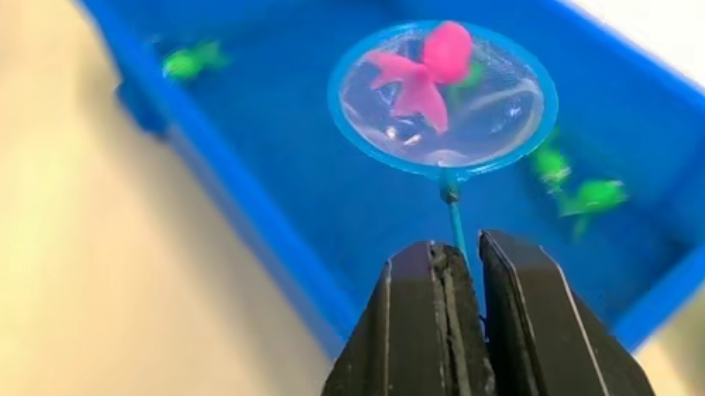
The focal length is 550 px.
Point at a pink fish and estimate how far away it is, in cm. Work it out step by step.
Pixel: (447, 47)
Endpoints: (374, 51), (458, 82)
Size in the image = √((458 - 374)² + (82 - 51)²) = 90 px
Real size ≈ 3.1 cm
Distance = focal length · real size / size in the image = 550 · 3.1 / 90 = 18.9 cm
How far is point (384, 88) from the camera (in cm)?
18.7
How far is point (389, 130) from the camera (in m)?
0.180
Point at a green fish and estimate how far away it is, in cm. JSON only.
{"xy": [188, 61], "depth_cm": 29.6}
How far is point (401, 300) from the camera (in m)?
0.069
